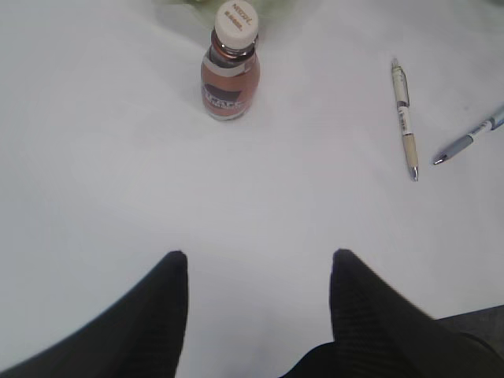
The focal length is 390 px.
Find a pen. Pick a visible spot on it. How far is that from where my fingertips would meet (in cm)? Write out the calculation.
Where the fingertips would meet: pixel (259, 278), depth ≈ 12.0 cm
Pen: pixel (399, 82), depth ≈ 46.8 cm
Ahead = object depth - fingertip depth = 46.8 - 12.0 = 34.8 cm
Right of the fingertips ≈ 17.5 cm
Down from the fingertips ≈ -14.5 cm
Total distance = √(ahead² + right² + down²) = √(34.8² + 17.5² + (-14.5)²) = 41.6 cm
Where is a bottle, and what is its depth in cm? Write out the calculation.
Position in the image: (230, 66)
Opposite edges: (203, 60), (257, 60)
Size in pixels = 257 - 203 = 54 px
Actual size ≈ 4.9 cm
Depth = focal length · actual size / size in pixels = 390 · 4.9 / 54 = 35.4 cm
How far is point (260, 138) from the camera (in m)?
0.44
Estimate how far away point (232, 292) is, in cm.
41.5
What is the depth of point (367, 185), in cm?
44.8
